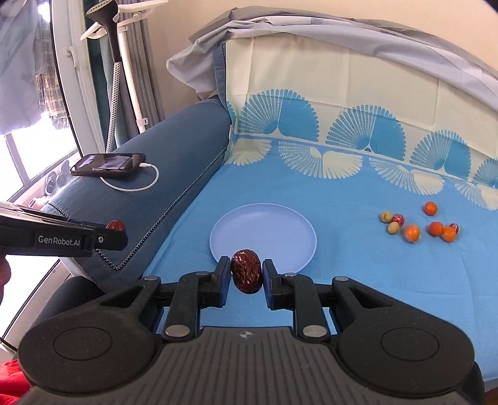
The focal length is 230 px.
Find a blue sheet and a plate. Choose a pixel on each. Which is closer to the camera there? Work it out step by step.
Blue sheet: pixel (360, 258), depth ~ 40.0 cm
Plate: pixel (277, 232), depth ~ 46.0 cm
Compare the depths: 40.0 < 46.0
Answer: blue sheet
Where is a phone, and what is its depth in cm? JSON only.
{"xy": [97, 165], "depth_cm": 38.5}
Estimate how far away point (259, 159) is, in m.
0.72
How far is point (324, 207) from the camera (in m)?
0.53
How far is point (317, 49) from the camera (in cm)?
56.9
